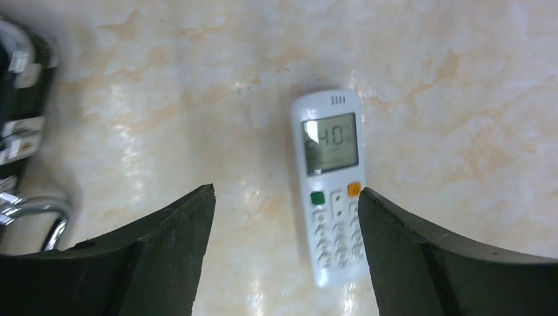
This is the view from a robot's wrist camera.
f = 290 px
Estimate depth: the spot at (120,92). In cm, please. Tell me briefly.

I'd estimate 18.4 cm.

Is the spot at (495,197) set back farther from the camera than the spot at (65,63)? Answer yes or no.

yes

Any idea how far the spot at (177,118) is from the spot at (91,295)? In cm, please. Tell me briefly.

Somewhere around 14.8 cm.

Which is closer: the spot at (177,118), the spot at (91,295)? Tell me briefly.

Going with the spot at (91,295).

